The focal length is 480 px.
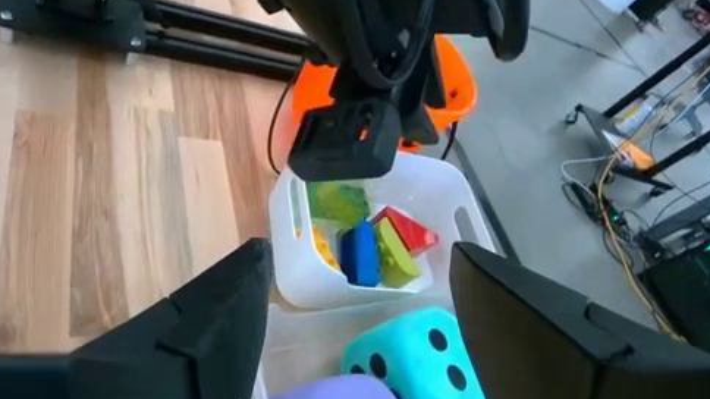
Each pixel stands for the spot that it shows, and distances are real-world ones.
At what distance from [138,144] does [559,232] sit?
95.21 inches

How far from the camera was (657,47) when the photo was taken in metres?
4.705

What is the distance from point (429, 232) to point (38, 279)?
1.135 feet

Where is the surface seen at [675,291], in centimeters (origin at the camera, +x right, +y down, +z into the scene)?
(162.1, 46.2, 257.6)

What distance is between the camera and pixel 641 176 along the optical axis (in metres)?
3.148

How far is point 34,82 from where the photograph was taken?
38.5 cm

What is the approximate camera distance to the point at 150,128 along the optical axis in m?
0.426

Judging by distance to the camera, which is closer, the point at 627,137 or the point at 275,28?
the point at 275,28

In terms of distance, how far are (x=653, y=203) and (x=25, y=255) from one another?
3687 millimetres

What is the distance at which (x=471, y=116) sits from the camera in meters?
2.699

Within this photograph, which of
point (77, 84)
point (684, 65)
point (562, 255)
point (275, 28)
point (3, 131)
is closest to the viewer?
point (3, 131)

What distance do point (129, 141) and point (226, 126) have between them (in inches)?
3.97

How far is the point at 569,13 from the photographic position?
4.473m

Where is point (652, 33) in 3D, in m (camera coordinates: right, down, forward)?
(2.887, -1.631, 4.809)

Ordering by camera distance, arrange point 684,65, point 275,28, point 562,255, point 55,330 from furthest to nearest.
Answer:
point 684,65 > point 562,255 > point 275,28 > point 55,330

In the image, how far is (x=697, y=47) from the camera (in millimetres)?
3036

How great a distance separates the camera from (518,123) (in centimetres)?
294.3

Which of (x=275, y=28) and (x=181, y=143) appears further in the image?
(x=275, y=28)

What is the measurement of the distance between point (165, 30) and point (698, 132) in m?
3.734

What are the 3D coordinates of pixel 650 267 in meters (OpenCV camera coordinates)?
(1.561, 0.358, 2.675)

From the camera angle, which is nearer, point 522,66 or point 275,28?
point 275,28

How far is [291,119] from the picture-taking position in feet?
1.762

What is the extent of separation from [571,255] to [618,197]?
91.3 centimetres
